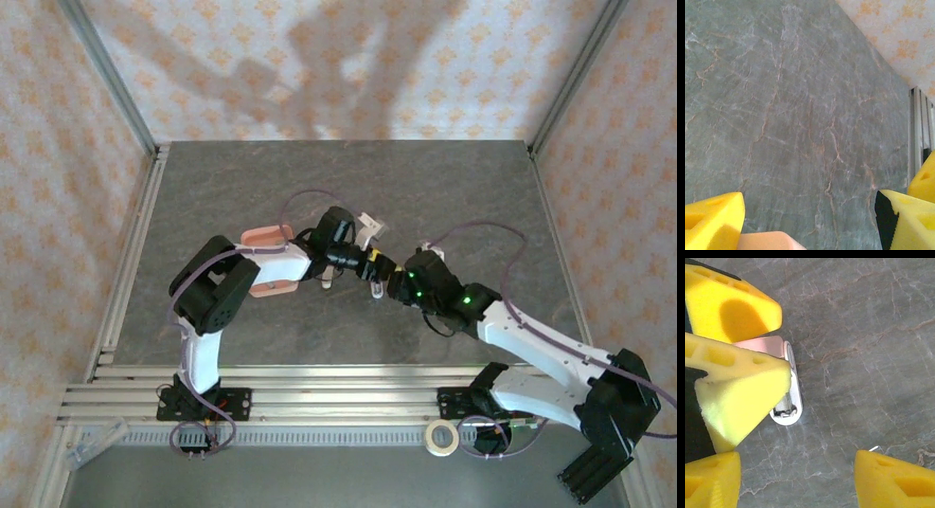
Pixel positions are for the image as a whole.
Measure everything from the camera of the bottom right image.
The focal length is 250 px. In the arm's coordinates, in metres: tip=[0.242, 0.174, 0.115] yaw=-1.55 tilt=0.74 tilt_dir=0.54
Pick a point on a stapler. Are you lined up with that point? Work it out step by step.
Stapler: at (789, 402)
Spot straight below the gripper: (853, 438)
Gap right in the picture ≈ -0.051 m
Gap up in the picture ≈ 0.027 m
Picture right, in the arm's axes = (cos(yaw), sin(yaw)) = (cos(-1.55), sin(-1.55)) = (0.021, -1.000)
Picture up, in the arm's axes = (-sin(yaw), cos(yaw)) = (1.000, 0.021)
Move = gap right × picture right + gap up × picture up = -0.051 × (0.021, -1.000) + 0.027 × (1.000, 0.021) = (0.026, 0.052) m
New position = tip + move = (0.242, 0.174) + (0.026, 0.052) = (0.268, 0.226) m
Distance to move = √(0.026² + 0.052²) = 0.058 m
Lined up (within 0.02 m)? 0.058 ≥ 0.02, so no
